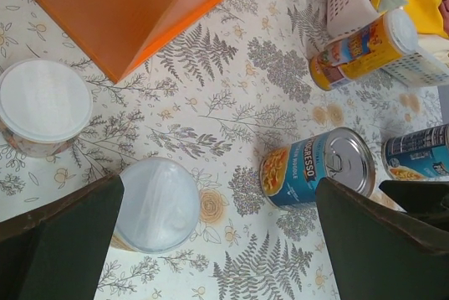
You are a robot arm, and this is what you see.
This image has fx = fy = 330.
Hey, is the blue-labelled can at [293, 169] within 20 in of your fingertips right now?
yes

what sideways move puts the gripper in line with the white-topped can at [43, 103] (inches)?
5.1 in to the left

How far does the white-topped can at [43, 103] lie from the point of view of this shot (inches)?
9.4 in

